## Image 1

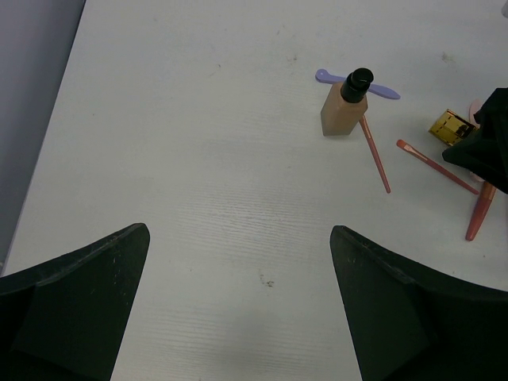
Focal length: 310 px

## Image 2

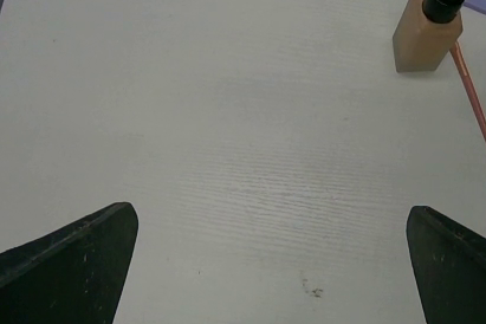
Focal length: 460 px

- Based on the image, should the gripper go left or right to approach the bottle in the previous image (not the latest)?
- Right.
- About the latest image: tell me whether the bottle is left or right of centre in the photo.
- Right.
